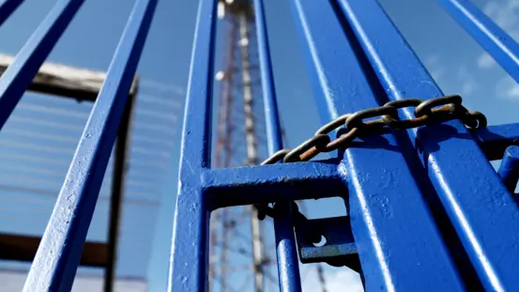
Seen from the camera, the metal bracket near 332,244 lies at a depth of 521 mm.
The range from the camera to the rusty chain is 545 mm.
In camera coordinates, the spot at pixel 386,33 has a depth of 703 mm.
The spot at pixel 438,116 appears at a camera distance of 547 mm.
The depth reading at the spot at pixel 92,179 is 548 mm.
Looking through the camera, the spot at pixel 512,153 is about 529 mm away.
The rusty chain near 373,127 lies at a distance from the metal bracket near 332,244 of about 123 mm.
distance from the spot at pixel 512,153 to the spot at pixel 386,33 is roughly 247 mm
